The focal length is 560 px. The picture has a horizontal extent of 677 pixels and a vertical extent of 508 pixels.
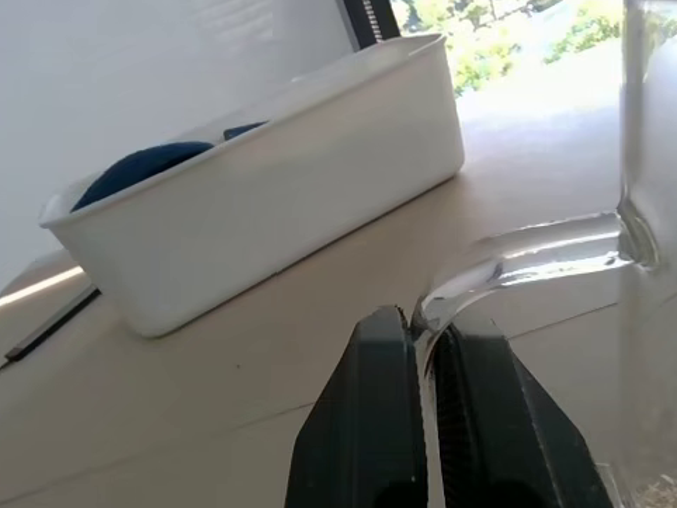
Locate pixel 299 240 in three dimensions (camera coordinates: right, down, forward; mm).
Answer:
(-21, -7, 317)

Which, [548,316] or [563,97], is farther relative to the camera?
[563,97]

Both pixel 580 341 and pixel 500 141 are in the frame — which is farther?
pixel 500 141

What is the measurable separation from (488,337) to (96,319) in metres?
0.356

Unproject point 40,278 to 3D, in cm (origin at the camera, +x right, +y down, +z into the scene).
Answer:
(-29.0, 2.4, 55.7)

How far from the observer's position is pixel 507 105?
44.6 cm

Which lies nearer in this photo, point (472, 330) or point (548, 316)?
point (472, 330)

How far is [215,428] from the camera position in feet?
0.732

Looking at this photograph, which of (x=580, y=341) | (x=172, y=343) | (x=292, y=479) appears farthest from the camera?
(x=172, y=343)

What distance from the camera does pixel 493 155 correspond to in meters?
0.371

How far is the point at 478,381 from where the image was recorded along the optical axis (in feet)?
0.229

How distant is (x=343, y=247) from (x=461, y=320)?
24.8 centimetres

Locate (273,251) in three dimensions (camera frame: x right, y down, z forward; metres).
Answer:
(-0.035, -0.001, 0.311)

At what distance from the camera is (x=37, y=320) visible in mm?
432

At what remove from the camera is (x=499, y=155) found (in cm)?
36.6

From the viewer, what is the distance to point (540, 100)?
1.399 feet

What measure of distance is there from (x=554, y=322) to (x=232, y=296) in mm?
185

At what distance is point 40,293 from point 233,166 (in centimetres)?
30.3

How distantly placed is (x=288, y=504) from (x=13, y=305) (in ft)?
1.707

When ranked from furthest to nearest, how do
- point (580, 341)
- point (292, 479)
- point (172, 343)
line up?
1. point (172, 343)
2. point (580, 341)
3. point (292, 479)

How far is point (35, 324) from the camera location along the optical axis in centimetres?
42.7

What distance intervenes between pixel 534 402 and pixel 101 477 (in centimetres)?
21.1

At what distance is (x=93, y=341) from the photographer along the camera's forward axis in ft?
1.152
